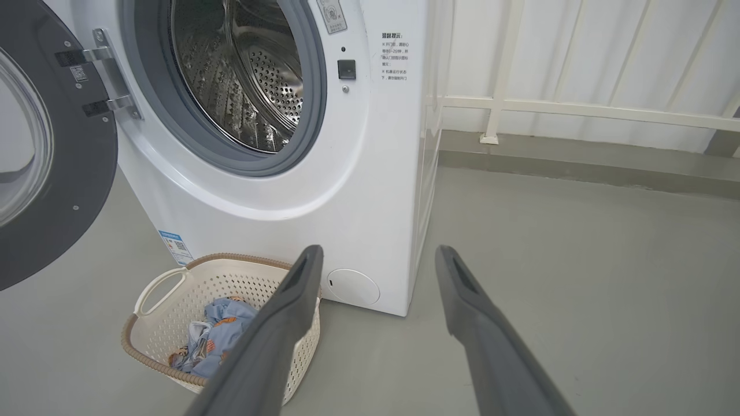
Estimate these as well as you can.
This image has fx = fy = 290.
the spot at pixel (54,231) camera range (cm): 39.6
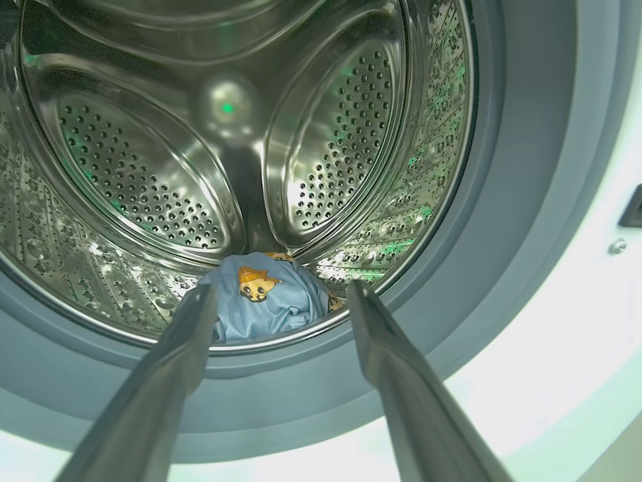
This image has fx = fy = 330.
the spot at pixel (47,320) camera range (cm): 17.7
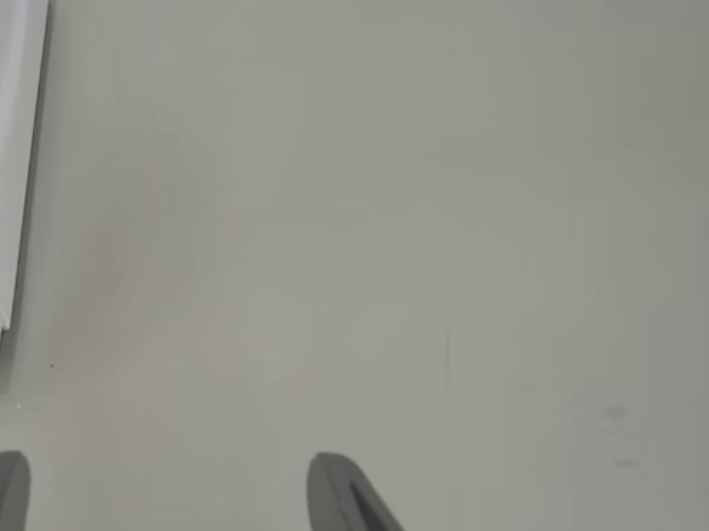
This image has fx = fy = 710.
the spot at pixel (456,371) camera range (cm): 37.2
